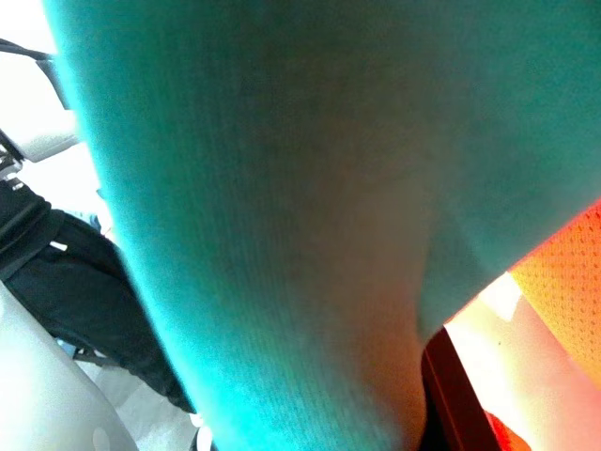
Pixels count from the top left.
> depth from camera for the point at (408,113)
About 0.052 m from the camera.
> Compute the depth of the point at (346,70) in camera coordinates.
I'd estimate 0.048 m.
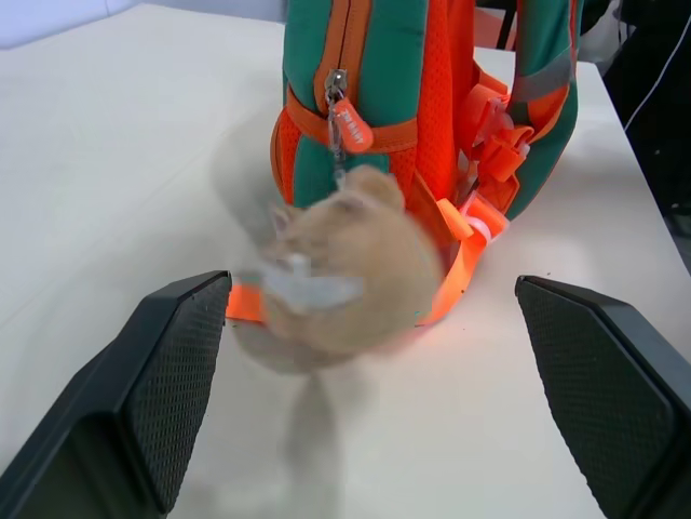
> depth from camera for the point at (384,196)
About 0.162 m from the camera.
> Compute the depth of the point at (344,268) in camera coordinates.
I'd estimate 0.138 m.
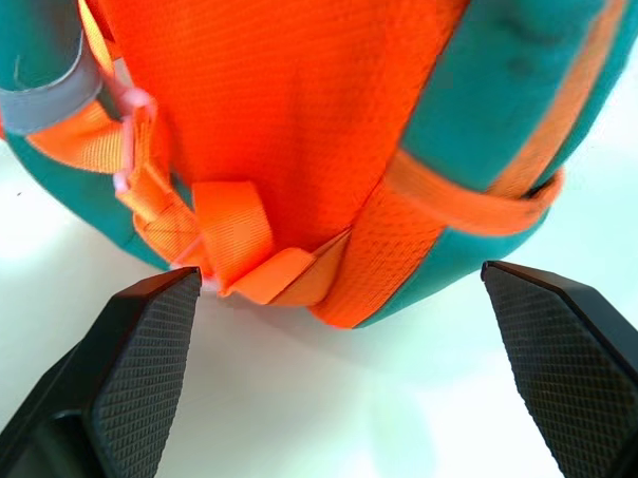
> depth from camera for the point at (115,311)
About 0.071 m from the camera.
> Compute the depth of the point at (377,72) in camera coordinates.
I'd estimate 0.077 m.
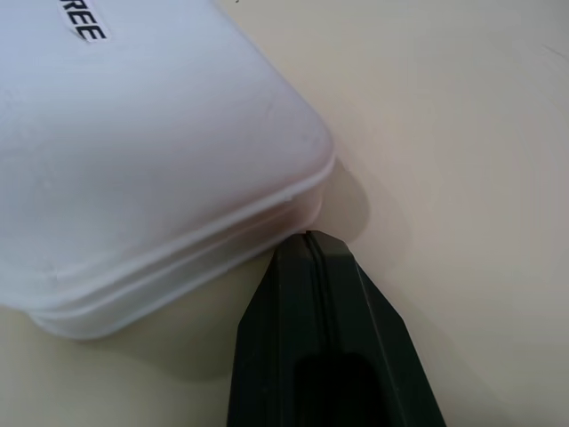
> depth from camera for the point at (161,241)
About 0.069 m from the camera.
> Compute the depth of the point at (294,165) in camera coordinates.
I'd estimate 0.081 m.
